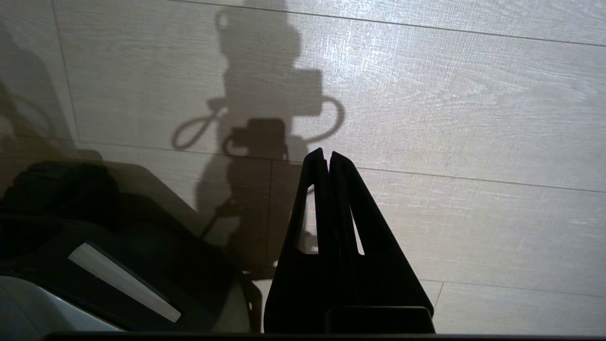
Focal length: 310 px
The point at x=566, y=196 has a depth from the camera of forty-five centimetres.
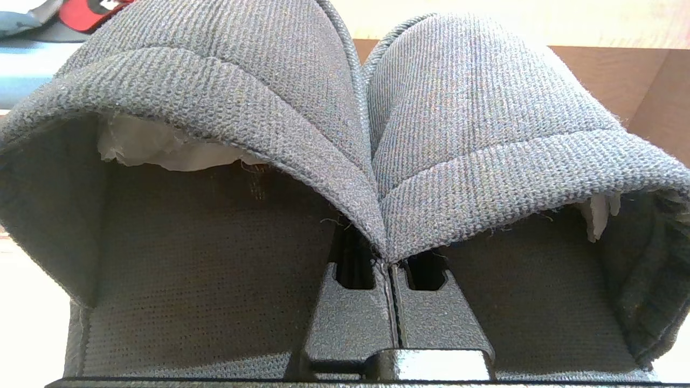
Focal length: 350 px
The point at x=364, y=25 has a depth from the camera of sixty-one centimetres.
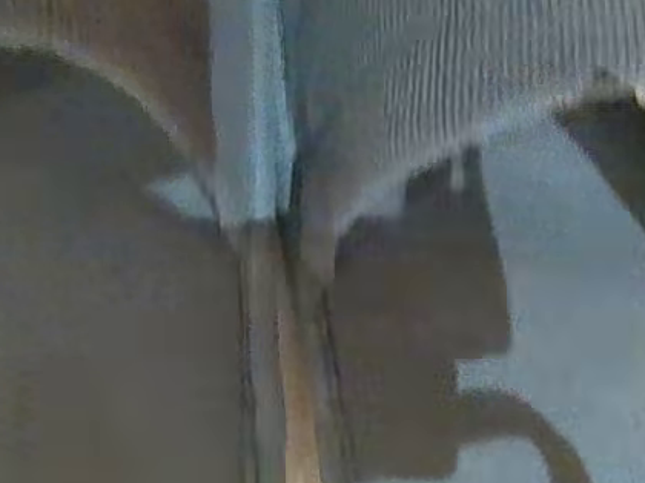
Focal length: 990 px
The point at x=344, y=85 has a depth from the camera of seventeen centimetres.
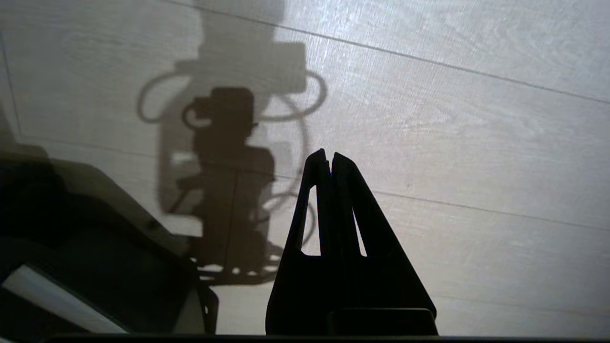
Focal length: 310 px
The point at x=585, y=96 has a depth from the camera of forty-one centimetres.
